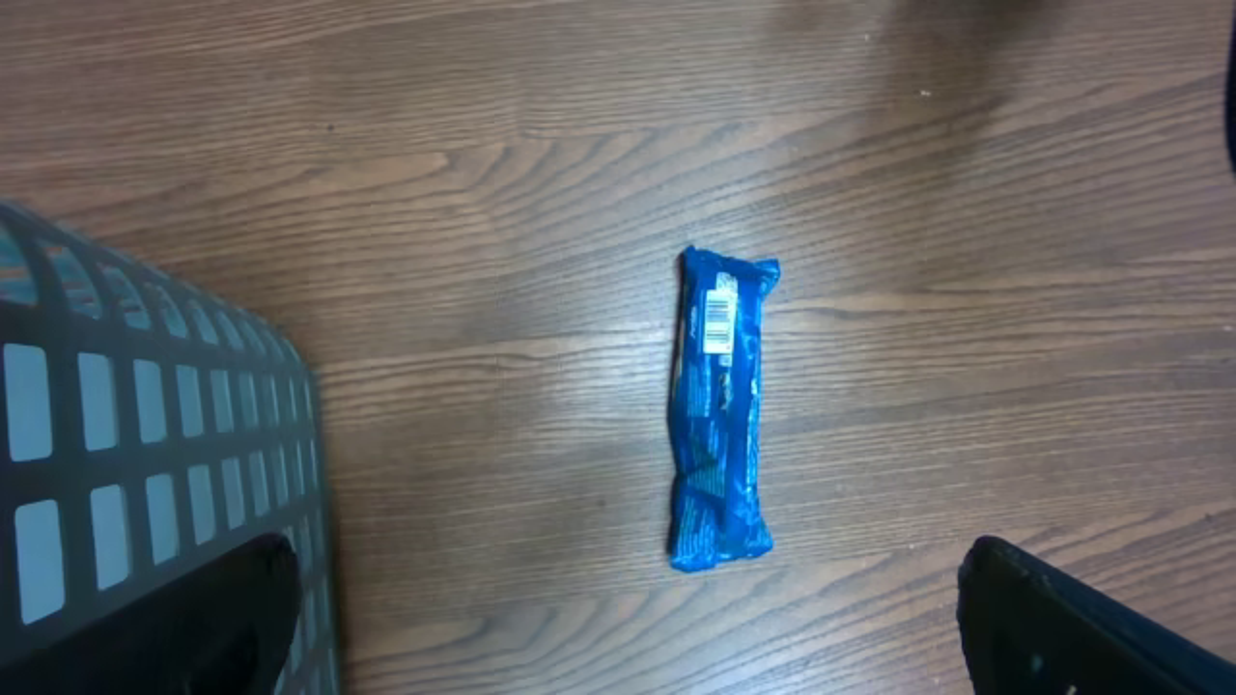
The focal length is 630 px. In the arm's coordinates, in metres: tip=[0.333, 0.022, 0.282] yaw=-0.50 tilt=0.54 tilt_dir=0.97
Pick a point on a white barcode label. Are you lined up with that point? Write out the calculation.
White barcode label: pixel (719, 298)
Spot straight below the gripper: (589, 442)
Error right in the picture ≈ 0.074 m
Error up in the picture ≈ 0.087 m
Picture right, in the arm's axes = (cos(yaw), sin(yaw)) = (cos(-0.50), sin(-0.50)) = (0.878, -0.479)
Picture up, in the arm's axes = (-sin(yaw), cos(yaw)) = (0.479, 0.878)
Move = error right × picture right + error up × picture up = 0.074 × (0.878, -0.479) + 0.087 × (0.479, 0.878) = (0.107, 0.041) m
Target = tip + move = (0.333, 0.022) + (0.107, 0.041) = (0.440, 0.063) m
Length of the move = √(0.107² + 0.041²) = 0.115 m
Lined up (within 0.02 m)? 0.115 ≥ 0.02, so no
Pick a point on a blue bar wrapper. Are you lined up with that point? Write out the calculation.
Blue bar wrapper: pixel (719, 531)
Spot straight below the gripper: (589, 442)
Error right in the picture ≈ 0.076 m
Error up in the picture ≈ -0.050 m
Picture right, in the arm's axes = (cos(yaw), sin(yaw)) = (cos(-0.50), sin(-0.50)) = (0.878, -0.479)
Picture up, in the arm's axes = (-sin(yaw), cos(yaw)) = (0.479, 0.878)
Move = error right × picture right + error up × picture up = 0.076 × (0.878, -0.479) + (-0.050) × (0.479, 0.878) = (0.043, -0.080) m
Target = tip + move = (0.333, 0.022) + (0.043, -0.080) = (0.376, -0.058) m
Length of the move = √(0.043² + (-0.080)²) = 0.091 m
Lined up (within 0.02 m)? 0.091 ≥ 0.02, so no
